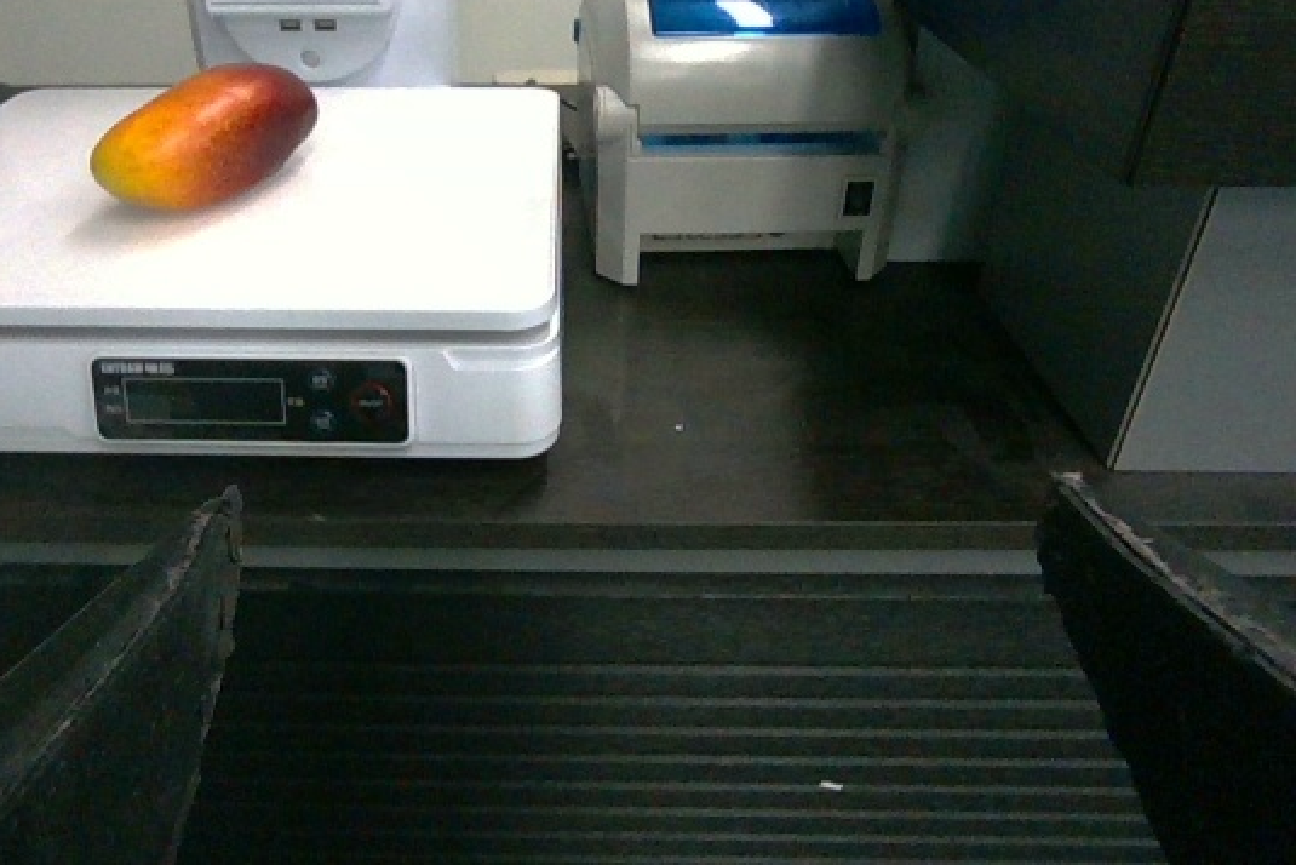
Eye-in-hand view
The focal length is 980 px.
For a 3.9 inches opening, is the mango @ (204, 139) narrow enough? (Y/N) Y
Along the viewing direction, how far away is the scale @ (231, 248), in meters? 0.435 meters
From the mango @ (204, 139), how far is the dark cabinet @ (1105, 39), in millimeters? 363 millimeters
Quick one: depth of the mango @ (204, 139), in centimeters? 44.6 centimeters
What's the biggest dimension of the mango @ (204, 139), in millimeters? 112 millimeters
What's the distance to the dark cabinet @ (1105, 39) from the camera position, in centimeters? 32.1 centimeters
